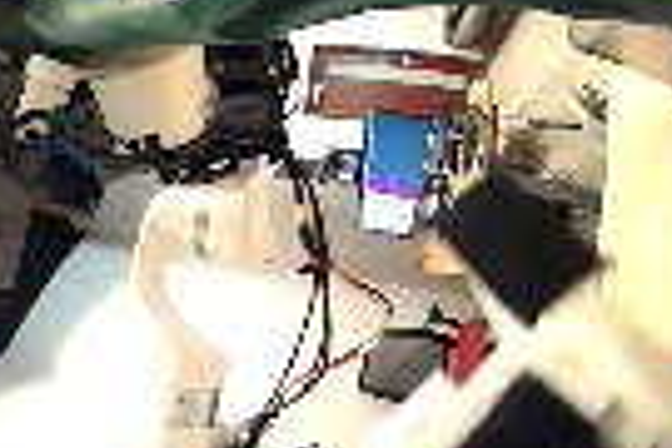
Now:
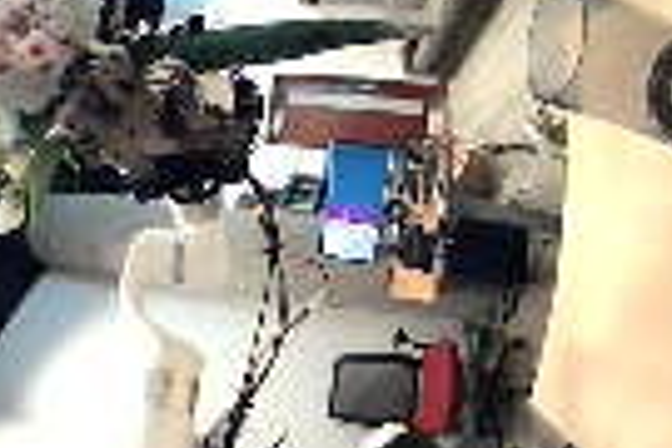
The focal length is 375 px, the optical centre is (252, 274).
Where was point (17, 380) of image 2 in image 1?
[55, 341]
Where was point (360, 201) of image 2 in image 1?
[400, 172]
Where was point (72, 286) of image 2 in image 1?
[109, 252]
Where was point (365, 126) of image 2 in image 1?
[406, 98]
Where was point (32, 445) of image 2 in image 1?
[65, 406]
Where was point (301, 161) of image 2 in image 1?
[340, 132]
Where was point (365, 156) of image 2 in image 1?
[406, 126]
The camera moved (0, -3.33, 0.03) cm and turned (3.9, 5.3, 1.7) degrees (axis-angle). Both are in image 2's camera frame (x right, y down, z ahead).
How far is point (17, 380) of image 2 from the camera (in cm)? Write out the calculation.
Same point in image 1: (55, 341)
Lens distortion: too large to triangulate
Depth ≈ 238.9 cm
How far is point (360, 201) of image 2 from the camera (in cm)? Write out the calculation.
Same point in image 1: (400, 172)
Lens distortion: too large to triangulate
Depth ≈ 196.9 cm
